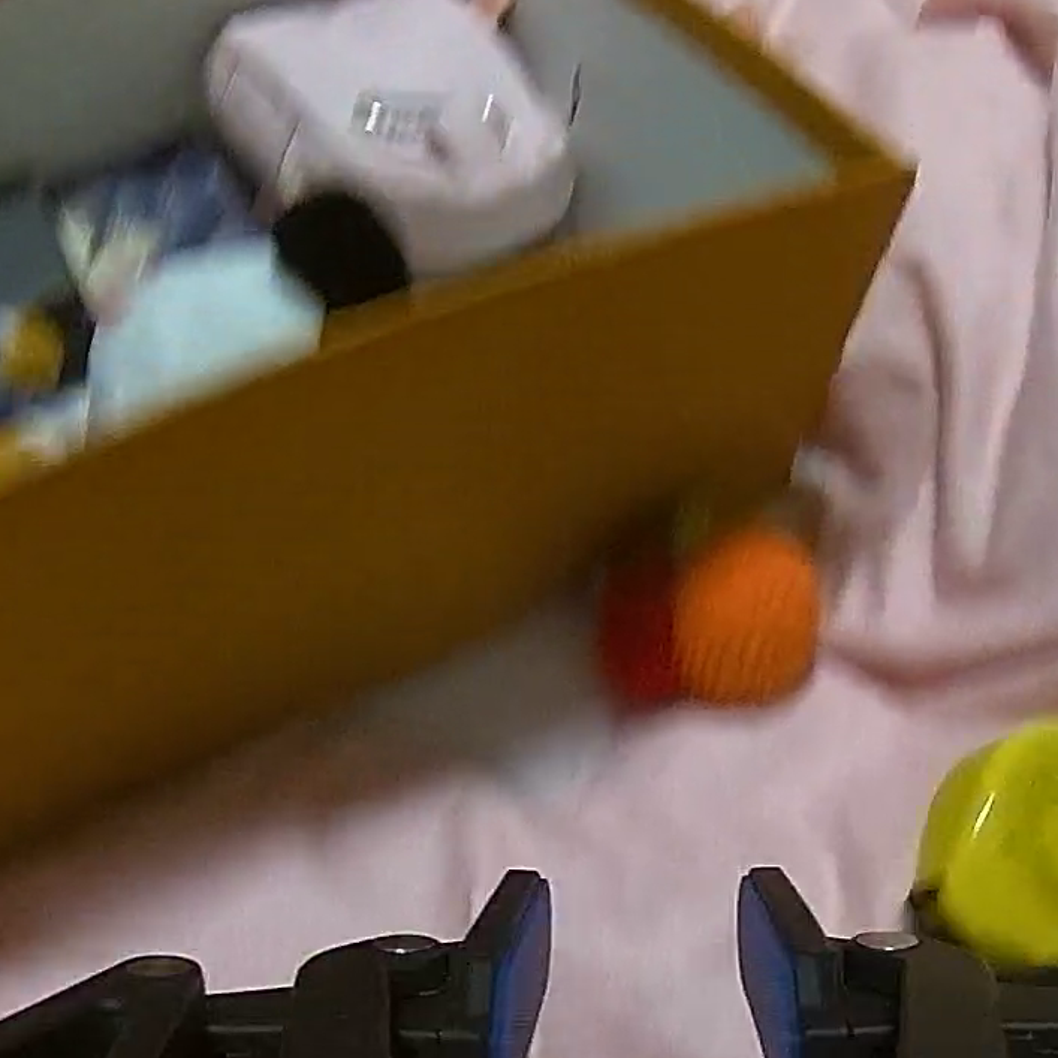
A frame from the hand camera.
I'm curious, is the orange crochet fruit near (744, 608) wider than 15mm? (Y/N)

Y

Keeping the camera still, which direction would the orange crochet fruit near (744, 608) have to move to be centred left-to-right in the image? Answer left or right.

left

